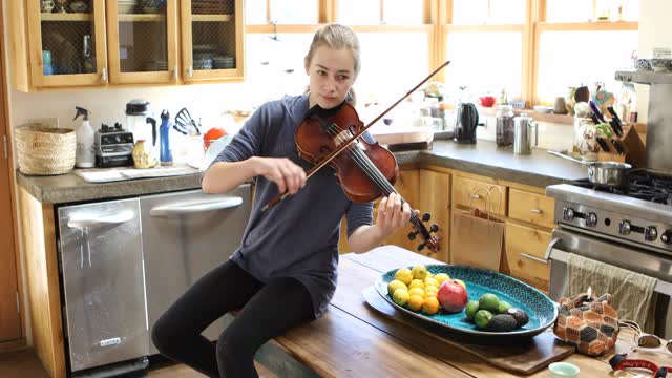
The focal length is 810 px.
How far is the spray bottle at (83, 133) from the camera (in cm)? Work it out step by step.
Endpoints: (83, 107), (85, 168)
Physical size ≈ 28.2 cm
Size in the image = sqrt((85 - 83)^2 + (168 - 107)^2) = 61 px
Depth = focal length * physical size / size in the image = 810 * 28.2 / 61 = 374.5 cm
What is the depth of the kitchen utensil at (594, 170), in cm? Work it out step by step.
Endpoints: (548, 152), (631, 166)
Physical size ≈ 34.0 cm
Size in the image = sqrt((631 - 548)^2 + (166 - 152)^2) = 84 px
Depth = focal length * physical size / size in the image = 810 * 34.0 / 84 = 327.9 cm
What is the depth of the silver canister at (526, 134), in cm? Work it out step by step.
Endpoints: (524, 114), (524, 155)
Physical size ≈ 20.6 cm
Size in the image = 155 - 114 = 41 px
Depth = focal length * physical size / size in the image = 810 * 20.6 / 41 = 407.0 cm
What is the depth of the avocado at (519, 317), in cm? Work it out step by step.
Endpoints: (512, 307), (525, 325)
Physical size ≈ 5.3 cm
Size in the image = sqrt((525 - 512)^2 + (325 - 307)^2) = 22 px
Depth = focal length * physical size / size in the image = 810 * 5.3 / 22 = 195.1 cm
